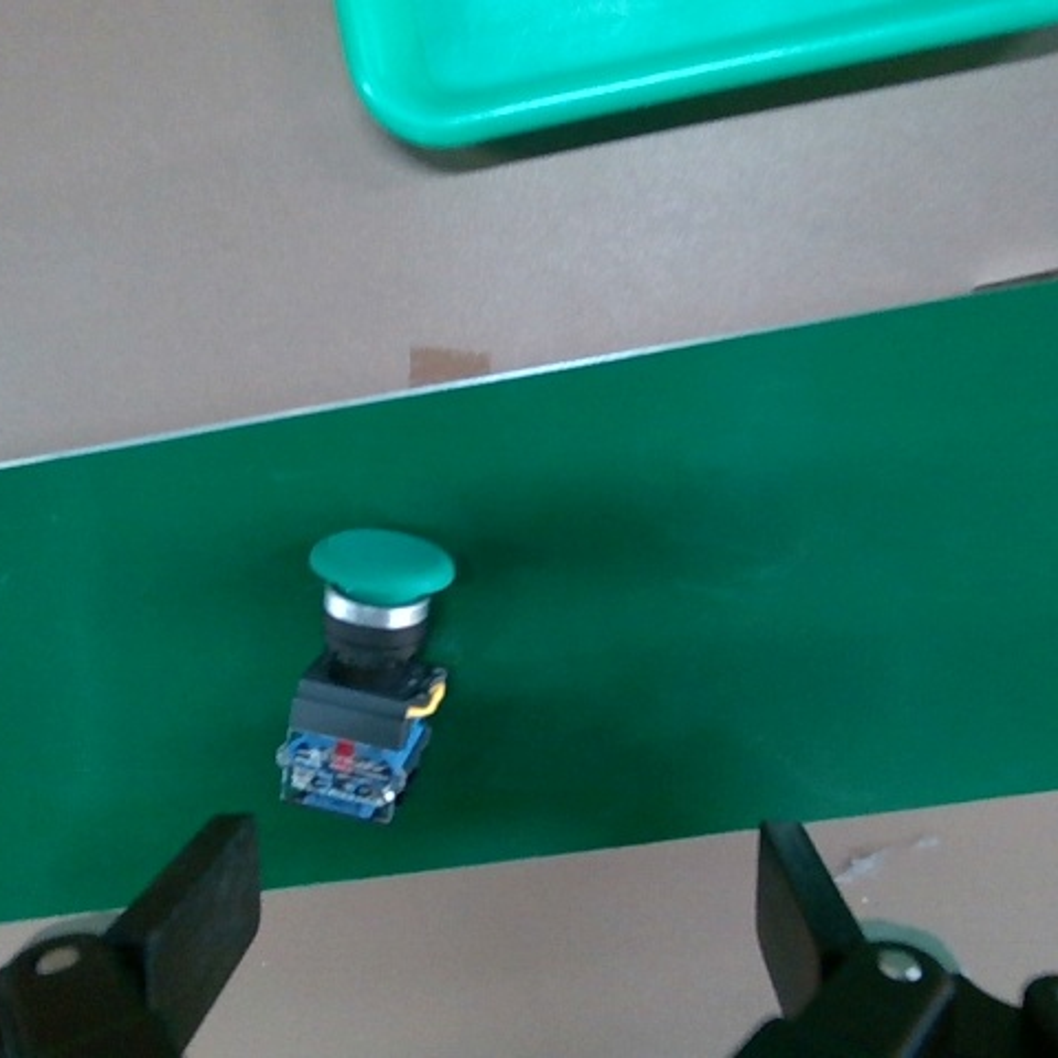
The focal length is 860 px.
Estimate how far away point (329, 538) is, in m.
0.248
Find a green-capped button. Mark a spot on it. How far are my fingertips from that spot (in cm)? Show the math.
Where the fingertips would meet: at (515, 843), depth ~ 16.4 cm
Green-capped button: at (378, 567), depth ~ 23.9 cm
Forward = object depth - fingertip depth = 23.9 - 16.4 = 7.5 cm
Right of the fingertips ~ -4.4 cm
Down from the fingertips ~ -5.0 cm
Distance = sqrt(forward**2 + right**2 + down**2) = sqrt(7.5**2 + (-4.4)**2 + (-5.0)**2) = 10.0 cm
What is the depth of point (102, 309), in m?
0.309
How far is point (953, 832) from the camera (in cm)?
33.5
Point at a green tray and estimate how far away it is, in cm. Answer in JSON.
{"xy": [446, 71], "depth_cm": 28.5}
